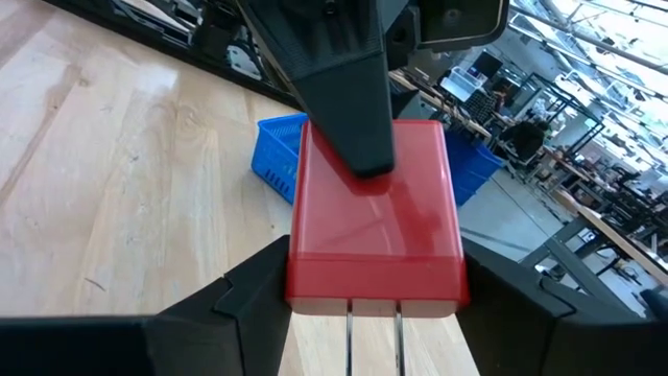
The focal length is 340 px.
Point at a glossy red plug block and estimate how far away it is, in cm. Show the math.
Position in the image: (377, 256)
Endpoints: (293, 218), (456, 218)
Size in the image = 456 - 293 = 163 px
Physical size ~ 4.3 cm
Distance from the camera = focal length * physical size / size in the image = 340 * 4.3 / 163 = 9.0 cm
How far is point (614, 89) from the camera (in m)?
4.525
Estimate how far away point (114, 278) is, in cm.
20.7
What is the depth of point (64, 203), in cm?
22.5
